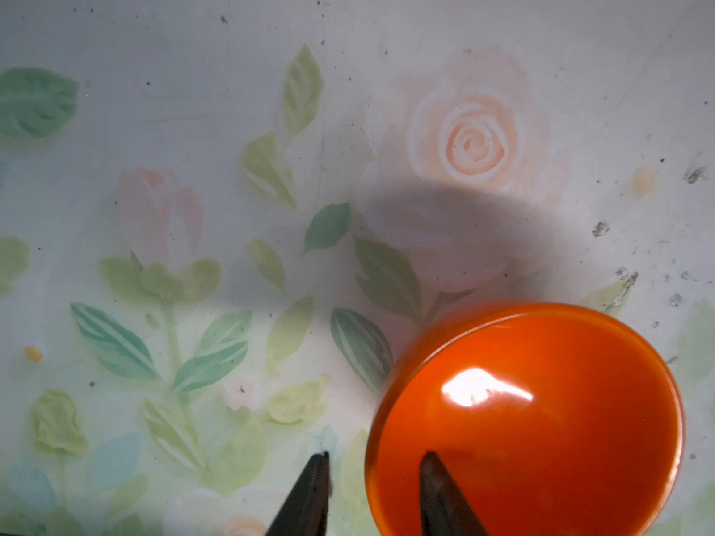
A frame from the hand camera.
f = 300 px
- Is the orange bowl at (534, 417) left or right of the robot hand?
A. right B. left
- A
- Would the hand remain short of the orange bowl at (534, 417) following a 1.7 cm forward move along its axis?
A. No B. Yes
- B
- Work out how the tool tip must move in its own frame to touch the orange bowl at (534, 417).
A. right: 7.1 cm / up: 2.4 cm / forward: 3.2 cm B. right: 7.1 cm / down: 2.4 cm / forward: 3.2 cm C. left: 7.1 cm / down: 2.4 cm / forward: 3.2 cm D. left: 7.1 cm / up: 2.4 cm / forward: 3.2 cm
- B
